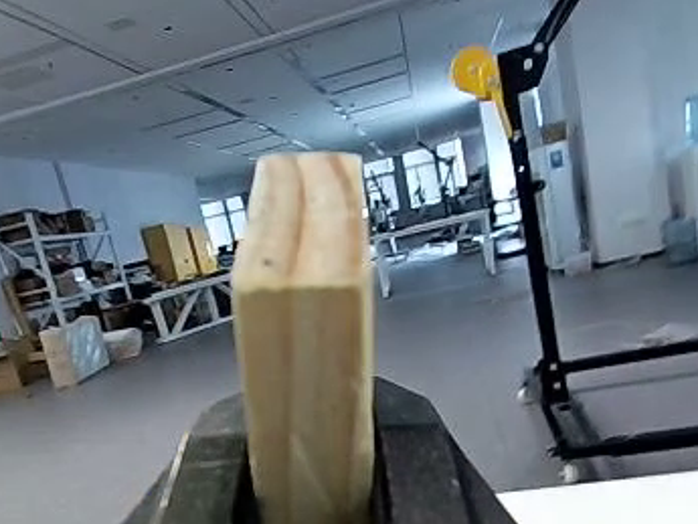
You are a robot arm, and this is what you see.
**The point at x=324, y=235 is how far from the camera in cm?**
I'd estimate 6.6 cm.

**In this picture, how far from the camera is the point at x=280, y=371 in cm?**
It's 6.1 cm away.

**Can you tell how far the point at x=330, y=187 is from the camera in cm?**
7.5 cm from the camera.

